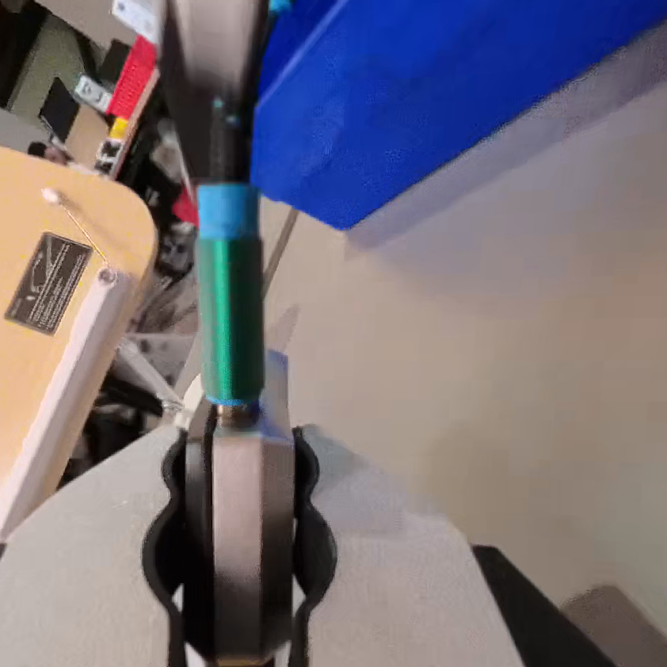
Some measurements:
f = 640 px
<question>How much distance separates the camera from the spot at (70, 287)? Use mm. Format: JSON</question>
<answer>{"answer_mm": 442}</answer>
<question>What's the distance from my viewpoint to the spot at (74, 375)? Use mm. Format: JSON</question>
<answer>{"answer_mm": 398}</answer>
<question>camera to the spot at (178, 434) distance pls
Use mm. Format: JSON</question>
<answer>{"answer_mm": 117}</answer>
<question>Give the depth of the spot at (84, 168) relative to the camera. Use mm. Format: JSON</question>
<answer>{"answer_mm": 4036}</answer>
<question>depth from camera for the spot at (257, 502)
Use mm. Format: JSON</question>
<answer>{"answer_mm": 93}</answer>
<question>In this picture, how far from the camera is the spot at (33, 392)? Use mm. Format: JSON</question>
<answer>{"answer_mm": 411}</answer>
